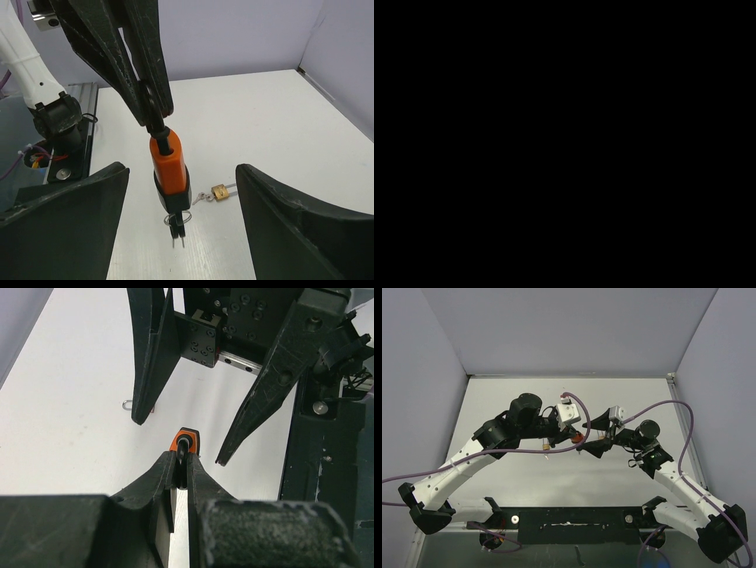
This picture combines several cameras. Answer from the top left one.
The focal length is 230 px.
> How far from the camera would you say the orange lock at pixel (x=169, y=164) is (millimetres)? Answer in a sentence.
It's roughly 134 millimeters from the lens.
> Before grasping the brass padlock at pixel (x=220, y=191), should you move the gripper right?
Yes
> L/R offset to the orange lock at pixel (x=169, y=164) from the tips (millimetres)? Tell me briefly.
7 millimeters left, roughly.
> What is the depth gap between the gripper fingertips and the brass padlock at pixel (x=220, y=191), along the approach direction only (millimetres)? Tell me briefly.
134 millimeters or so.
